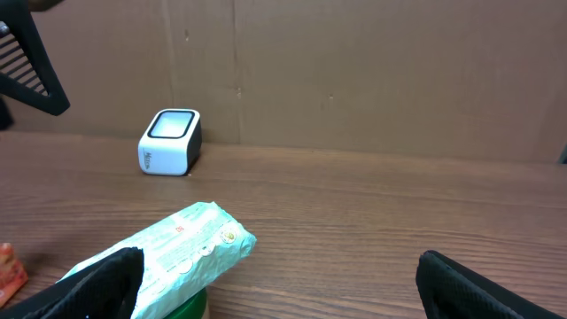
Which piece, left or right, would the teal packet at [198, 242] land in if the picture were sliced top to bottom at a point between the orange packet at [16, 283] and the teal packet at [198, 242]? right
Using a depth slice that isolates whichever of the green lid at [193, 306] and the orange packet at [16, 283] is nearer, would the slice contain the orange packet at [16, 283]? no
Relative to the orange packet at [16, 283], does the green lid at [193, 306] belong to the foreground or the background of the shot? the foreground
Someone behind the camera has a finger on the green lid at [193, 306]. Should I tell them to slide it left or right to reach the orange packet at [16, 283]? left
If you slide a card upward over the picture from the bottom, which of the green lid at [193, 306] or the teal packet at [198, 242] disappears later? the teal packet
